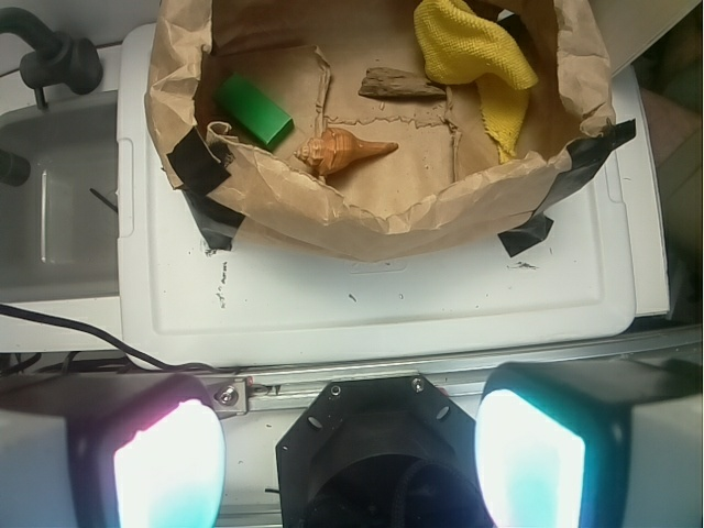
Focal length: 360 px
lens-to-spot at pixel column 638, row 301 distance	27.6 centimeters
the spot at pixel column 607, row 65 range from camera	18.5 centimeters
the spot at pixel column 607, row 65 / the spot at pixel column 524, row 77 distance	5.9 centimeters
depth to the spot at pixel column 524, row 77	23.6 centimeters
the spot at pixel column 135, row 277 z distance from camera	28.9 centimeters
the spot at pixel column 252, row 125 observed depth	27.8 centimeters
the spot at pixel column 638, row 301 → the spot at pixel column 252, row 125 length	33.9 centimeters
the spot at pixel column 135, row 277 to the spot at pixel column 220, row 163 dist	17.3 centimeters
